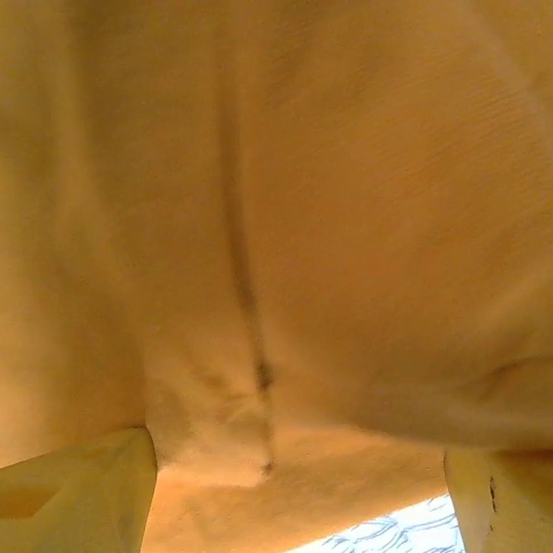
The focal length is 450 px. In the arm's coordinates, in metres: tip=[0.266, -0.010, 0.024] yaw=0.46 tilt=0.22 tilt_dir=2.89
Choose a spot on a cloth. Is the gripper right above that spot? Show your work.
Cloth: pixel (260, 230)
Where the gripper would land: (302, 444)
Gap right in the picture ≈ -0.007 m
Gap up in the picture ≈ 0.045 m
Picture right, in the arm's axes = (cos(yaw), sin(yaw)) = (cos(0.46), sin(0.46)) = (0.896, 0.444)
Picture up, in the arm's axes = (-sin(yaw), cos(yaw)) = (-0.444, 0.896)
Move = gap right × picture right + gap up × picture up = -0.007 × (0.896, 0.444) + 0.045 × (-0.444, 0.896) = (-0.026, 0.037) m
New position = tip + move = (0.266, -0.010) + (-0.026, 0.037) = (0.240, 0.027) m
Length of the move = √((-0.026)² + 0.037²) = 0.045 m
Lined up (within 0.02 m)? 0.045 ≥ 0.02, so no
